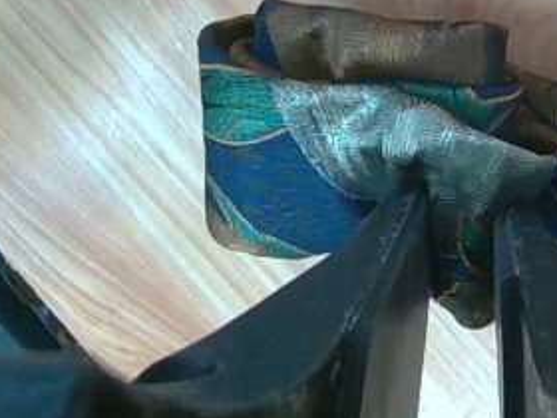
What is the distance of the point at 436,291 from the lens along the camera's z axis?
0.14m

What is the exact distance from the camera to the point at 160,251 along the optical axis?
23.1 cm

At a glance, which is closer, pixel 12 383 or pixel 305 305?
pixel 12 383

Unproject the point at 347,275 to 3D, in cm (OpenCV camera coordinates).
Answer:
(0.9, 0.8, 10.5)

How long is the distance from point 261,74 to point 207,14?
0.181 ft

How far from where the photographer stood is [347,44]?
0.14 m

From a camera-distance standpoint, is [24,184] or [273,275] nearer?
[273,275]

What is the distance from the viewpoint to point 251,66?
144 mm

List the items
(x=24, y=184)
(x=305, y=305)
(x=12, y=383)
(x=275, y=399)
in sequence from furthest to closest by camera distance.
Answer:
(x=24, y=184) → (x=305, y=305) → (x=275, y=399) → (x=12, y=383)

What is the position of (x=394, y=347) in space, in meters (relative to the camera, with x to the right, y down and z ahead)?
(0.015, 0.017, 0.107)

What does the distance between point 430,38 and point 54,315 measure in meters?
0.19

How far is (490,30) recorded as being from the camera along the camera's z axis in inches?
5.11

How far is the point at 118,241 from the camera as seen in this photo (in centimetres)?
23.9

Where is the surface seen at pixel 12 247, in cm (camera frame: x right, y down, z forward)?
(-7.2, 1.0, 26.9)

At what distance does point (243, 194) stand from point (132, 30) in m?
0.07

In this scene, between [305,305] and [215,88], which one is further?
[215,88]

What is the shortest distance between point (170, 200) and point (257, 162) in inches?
3.03

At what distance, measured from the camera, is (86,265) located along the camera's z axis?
251 mm

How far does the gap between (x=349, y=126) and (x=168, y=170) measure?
3.57 inches

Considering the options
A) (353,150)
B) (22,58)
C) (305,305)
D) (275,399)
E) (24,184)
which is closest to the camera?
(275,399)

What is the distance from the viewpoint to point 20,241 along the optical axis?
266 mm

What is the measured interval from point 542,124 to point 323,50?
3.9 centimetres

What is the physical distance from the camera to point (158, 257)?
0.23 metres
